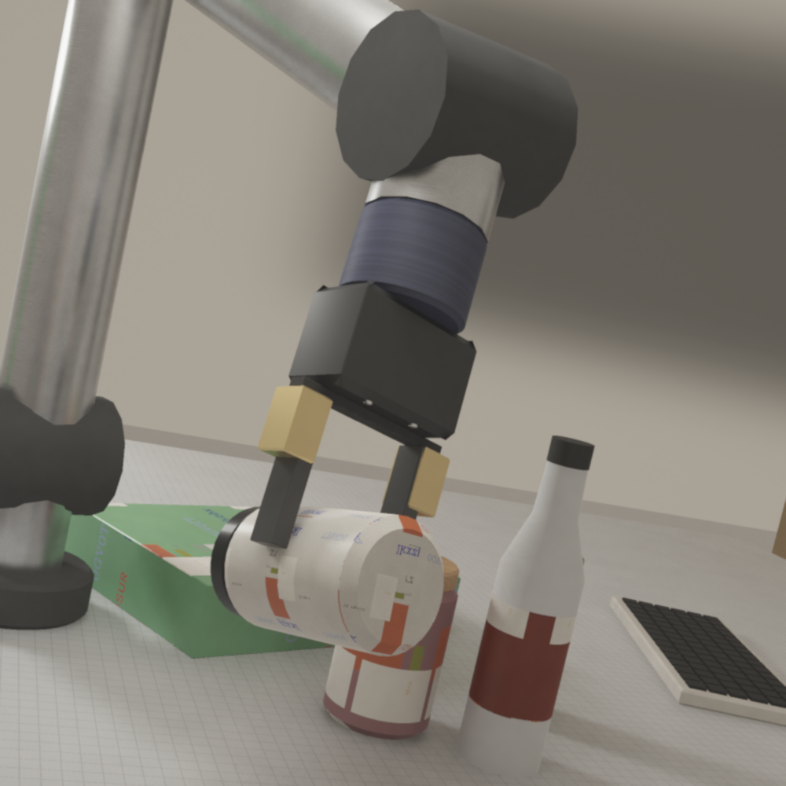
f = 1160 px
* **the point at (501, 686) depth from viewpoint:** 79 centimetres.
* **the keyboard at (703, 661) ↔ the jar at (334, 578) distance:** 69 centimetres.
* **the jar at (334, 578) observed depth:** 54 centimetres.
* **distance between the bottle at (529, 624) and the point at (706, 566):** 100 centimetres.
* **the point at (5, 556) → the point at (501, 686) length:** 38 centimetres.
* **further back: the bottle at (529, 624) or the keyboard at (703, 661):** The keyboard.
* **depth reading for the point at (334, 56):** 68 centimetres.
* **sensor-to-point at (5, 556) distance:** 87 centimetres.
